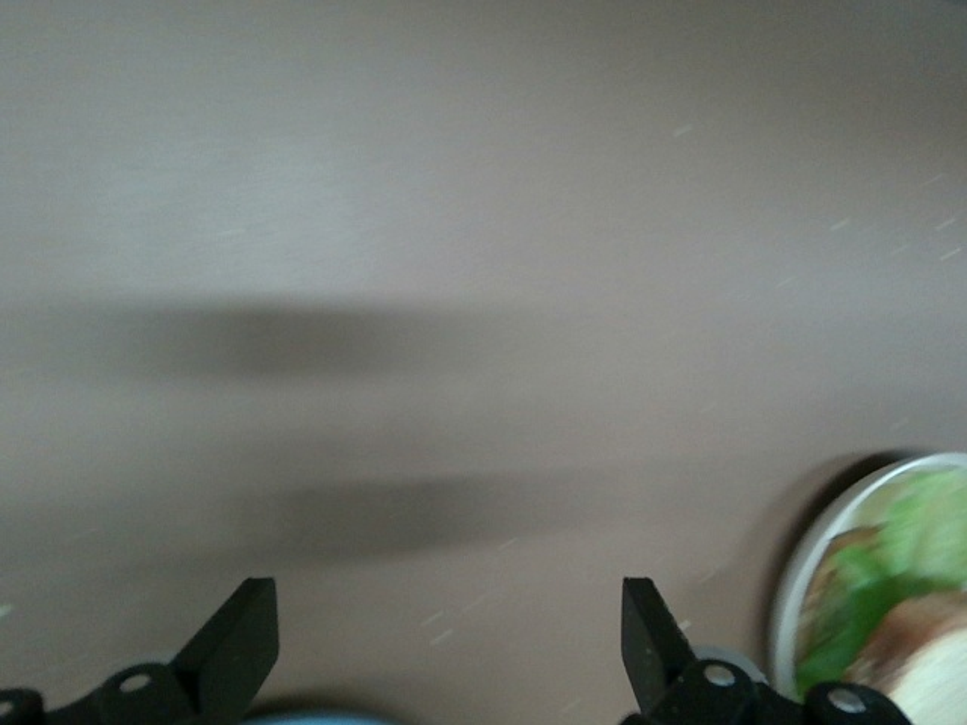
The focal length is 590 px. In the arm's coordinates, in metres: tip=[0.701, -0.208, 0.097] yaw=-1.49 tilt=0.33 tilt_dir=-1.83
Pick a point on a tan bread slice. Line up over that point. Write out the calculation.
Tan bread slice: at (914, 656)
Where the gripper would land: (393, 464)
Error right in the image ≈ 0.249 m
Error up in the image ≈ -0.113 m
Image right, in the arm's axes = (cos(yaw), sin(yaw)) = (cos(-1.49), sin(-1.49)) = (0.081, -0.997)
Image up, in the arm's axes = (-sin(yaw), cos(yaw)) = (0.997, 0.081)
Move = error right * image right + error up * image up = 0.249 * (0.081, -0.997) + (-0.113) * (0.997, 0.081) = (-0.092, -0.257) m
Target = tip + move = (0.701, -0.208) + (-0.092, -0.257) = (0.609, -0.465) m
Length of the move = sqrt((-0.092)^2 + (-0.257)^2) = 0.273 m
Already lined up (within 0.02 m)? 0.273 >= 0.02, so no
